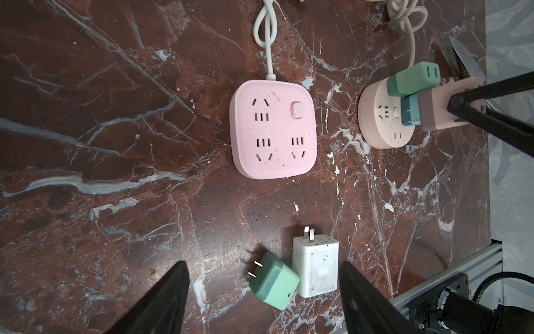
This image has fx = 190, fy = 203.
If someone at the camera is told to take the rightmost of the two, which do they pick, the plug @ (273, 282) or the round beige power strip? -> The round beige power strip
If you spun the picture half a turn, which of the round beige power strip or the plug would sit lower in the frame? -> The round beige power strip
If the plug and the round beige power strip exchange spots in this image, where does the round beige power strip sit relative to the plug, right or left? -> Left
